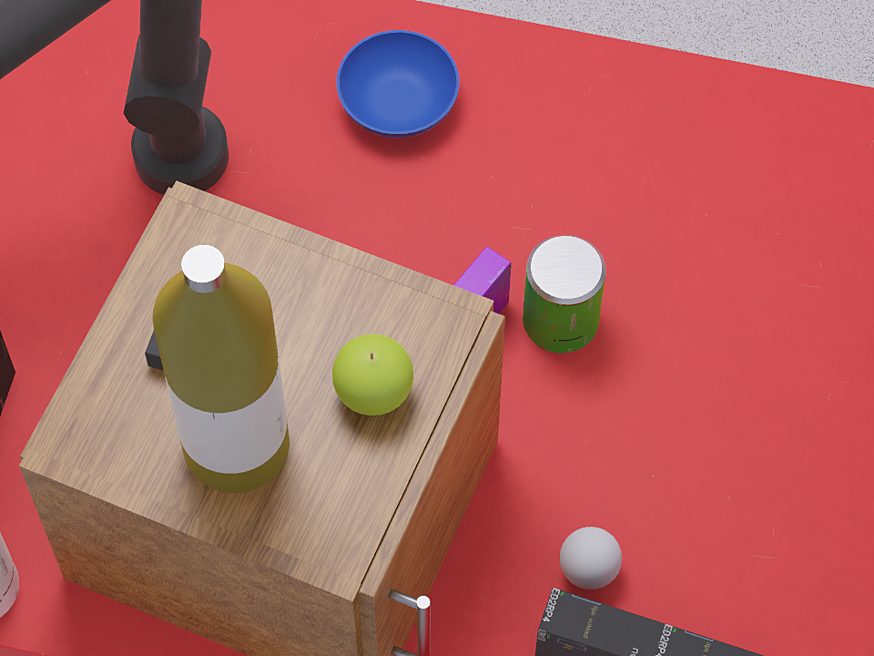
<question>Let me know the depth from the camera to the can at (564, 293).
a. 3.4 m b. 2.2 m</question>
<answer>b. 2.2 m</answer>
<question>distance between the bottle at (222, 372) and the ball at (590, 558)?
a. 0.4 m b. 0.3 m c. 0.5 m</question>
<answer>c. 0.5 m</answer>
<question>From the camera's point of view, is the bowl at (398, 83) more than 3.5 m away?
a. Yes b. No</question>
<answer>b. No</answer>
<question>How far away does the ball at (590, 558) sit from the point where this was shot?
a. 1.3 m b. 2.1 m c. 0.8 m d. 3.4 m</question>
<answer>b. 2.1 m</answer>
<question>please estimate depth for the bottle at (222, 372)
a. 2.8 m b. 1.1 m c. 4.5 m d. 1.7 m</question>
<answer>d. 1.7 m</answer>
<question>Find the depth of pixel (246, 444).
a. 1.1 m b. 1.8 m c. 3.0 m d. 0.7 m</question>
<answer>b. 1.8 m</answer>
